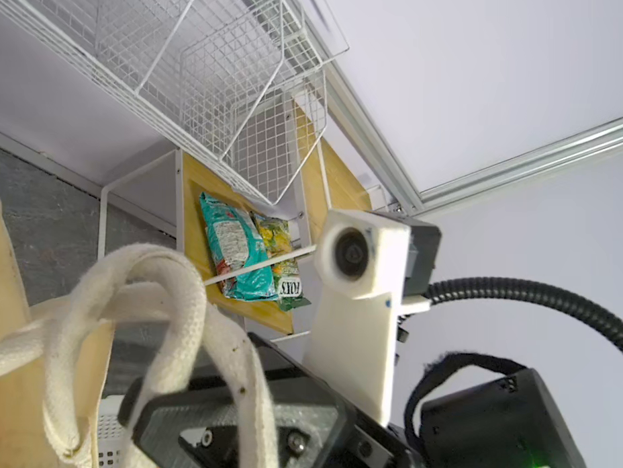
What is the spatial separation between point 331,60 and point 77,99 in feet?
1.05

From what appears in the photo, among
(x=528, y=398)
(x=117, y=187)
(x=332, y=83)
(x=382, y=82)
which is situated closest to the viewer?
(x=528, y=398)

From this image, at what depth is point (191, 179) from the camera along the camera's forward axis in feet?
2.06

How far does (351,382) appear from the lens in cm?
20.7

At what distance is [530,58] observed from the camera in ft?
2.11

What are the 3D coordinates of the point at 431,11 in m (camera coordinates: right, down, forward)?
(0.125, -0.227, 0.546)

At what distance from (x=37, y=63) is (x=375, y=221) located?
1.615 ft

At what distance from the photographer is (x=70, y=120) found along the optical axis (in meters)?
0.57

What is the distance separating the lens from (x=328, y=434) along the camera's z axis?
177 millimetres

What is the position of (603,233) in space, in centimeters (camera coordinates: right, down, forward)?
(44.8, 0.4, 80.7)

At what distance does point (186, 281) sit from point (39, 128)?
54.7cm

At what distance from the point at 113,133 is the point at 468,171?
60.7cm

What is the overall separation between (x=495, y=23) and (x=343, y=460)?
537 mm

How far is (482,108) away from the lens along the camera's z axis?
2.349 ft

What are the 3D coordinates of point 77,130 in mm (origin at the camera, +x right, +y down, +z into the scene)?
(-325, -135, 589)

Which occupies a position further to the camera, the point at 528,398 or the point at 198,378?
the point at 528,398

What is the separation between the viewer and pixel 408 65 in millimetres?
608

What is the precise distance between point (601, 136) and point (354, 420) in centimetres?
79.0

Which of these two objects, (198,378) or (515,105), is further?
(515,105)

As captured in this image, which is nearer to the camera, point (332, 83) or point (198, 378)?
point (198, 378)

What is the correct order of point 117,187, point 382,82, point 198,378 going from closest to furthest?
1. point 198,378
2. point 382,82
3. point 117,187

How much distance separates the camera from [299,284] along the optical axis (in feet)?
2.59

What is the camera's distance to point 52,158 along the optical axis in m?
0.61
